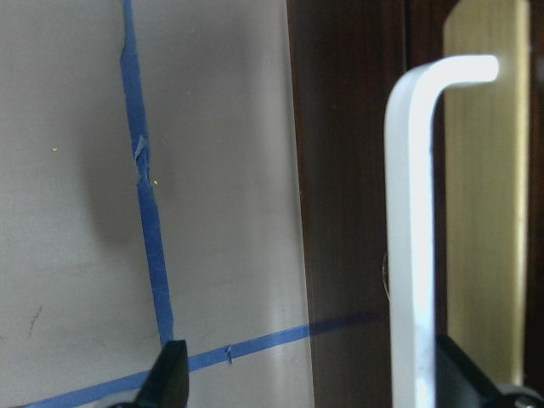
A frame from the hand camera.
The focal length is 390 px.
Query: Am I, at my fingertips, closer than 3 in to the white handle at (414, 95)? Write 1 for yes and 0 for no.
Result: 0
